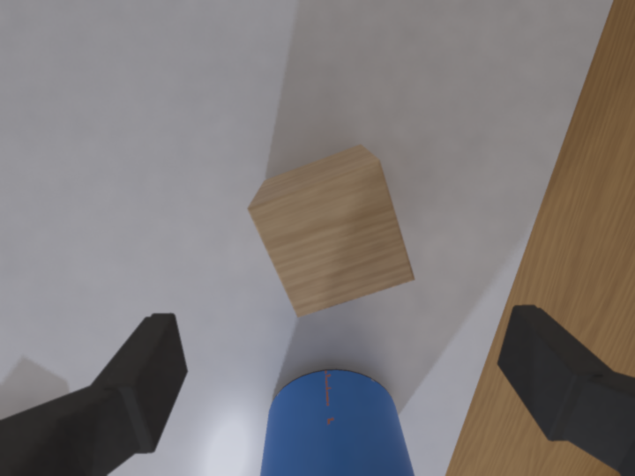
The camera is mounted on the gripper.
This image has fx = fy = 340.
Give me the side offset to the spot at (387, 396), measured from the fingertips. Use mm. Right by 31 millimeters
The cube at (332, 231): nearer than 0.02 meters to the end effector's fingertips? No
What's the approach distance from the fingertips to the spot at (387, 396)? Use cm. ~4.7 centimeters
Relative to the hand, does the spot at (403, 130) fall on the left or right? Right
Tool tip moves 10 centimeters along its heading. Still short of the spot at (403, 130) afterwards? No
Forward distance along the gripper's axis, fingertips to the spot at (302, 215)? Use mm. ~18 millimeters
